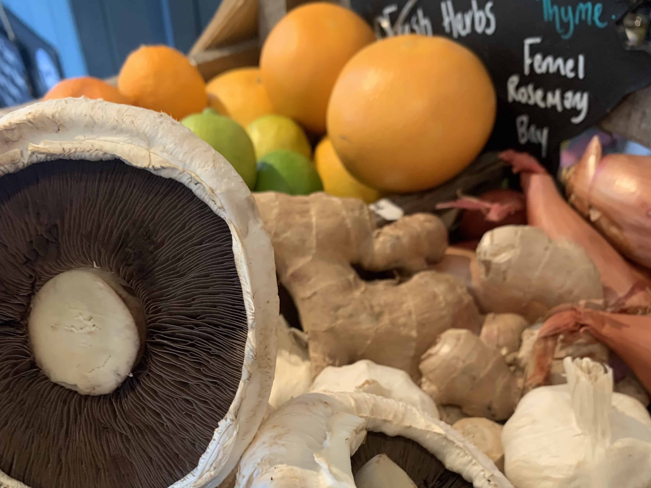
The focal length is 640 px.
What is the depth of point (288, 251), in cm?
29.5
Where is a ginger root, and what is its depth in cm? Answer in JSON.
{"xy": [355, 299], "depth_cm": 29.6}
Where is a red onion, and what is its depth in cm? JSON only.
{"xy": [488, 211], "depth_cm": 36.0}
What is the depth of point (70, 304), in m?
0.22
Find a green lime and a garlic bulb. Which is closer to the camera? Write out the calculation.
Green lime: at (226, 141), depth ≈ 33.5 cm
Garlic bulb: at (375, 384), depth ≈ 26.3 cm
Comparison: 26.3 < 33.5
Closer: garlic bulb
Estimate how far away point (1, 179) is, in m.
0.21
